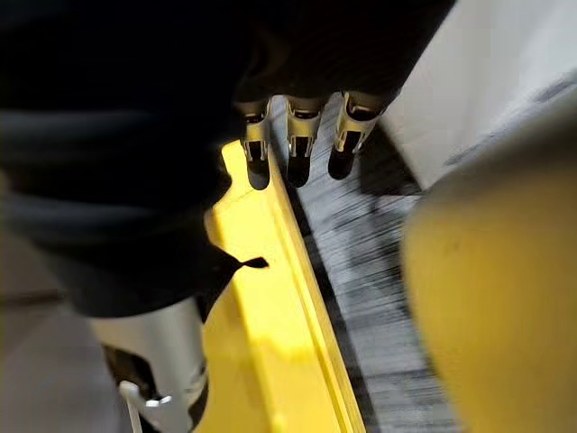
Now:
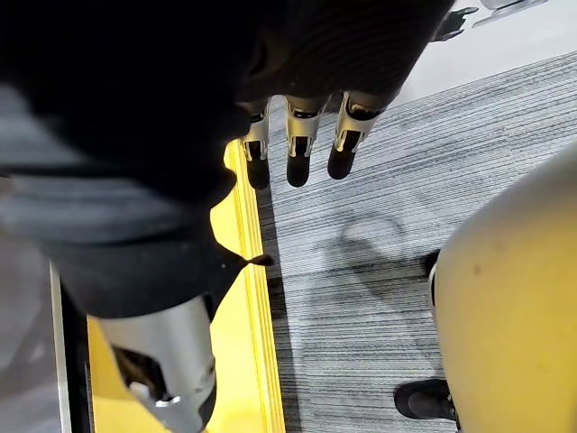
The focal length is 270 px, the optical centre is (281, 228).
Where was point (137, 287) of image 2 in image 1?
on the gripper
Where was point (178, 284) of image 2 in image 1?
on the gripper
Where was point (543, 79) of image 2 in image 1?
out of view
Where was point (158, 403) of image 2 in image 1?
on the gripper
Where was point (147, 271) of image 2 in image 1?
on the gripper
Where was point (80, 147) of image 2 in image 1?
on the gripper
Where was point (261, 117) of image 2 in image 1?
on the gripper
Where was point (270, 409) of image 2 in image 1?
out of view
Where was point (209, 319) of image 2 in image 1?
on the gripper
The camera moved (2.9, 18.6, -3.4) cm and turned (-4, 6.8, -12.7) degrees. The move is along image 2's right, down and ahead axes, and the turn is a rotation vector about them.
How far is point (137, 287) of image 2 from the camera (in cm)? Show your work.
Same point in image 1: it moves with the camera, so can't triangulate
Estimated depth ≈ 6.2 cm
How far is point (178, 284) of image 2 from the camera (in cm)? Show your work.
Same point in image 1: it moves with the camera, so can't triangulate
Estimated depth ≈ 6.8 cm
